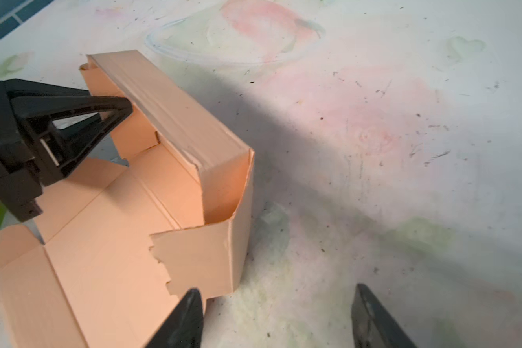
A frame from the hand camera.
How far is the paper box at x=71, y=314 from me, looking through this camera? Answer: Approx. 22.5cm
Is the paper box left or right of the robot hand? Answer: Left
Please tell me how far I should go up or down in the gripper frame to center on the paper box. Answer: 13.2cm down
